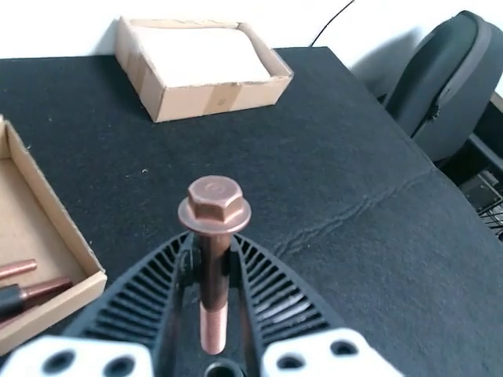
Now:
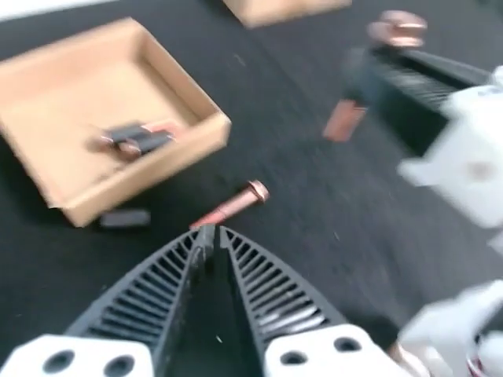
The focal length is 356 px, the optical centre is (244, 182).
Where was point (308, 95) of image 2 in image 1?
hidden
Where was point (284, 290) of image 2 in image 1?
on the gripper
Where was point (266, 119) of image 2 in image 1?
[163, 225]
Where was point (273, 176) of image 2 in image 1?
hidden
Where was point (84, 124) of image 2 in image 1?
out of view
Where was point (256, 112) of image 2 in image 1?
[153, 213]
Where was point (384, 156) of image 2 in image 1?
hidden
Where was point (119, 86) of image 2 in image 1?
out of view
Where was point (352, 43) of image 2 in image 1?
[278, 133]
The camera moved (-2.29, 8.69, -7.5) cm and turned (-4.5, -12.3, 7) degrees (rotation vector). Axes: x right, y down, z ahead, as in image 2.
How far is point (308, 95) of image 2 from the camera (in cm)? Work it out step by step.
Match in image 1: hidden, so can't triangulate
Depth by eye ≈ 43.2 cm
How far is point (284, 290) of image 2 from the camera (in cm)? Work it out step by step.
Match in image 1: it moves with the camera, so can't triangulate
Depth by eye ≈ 9.4 cm
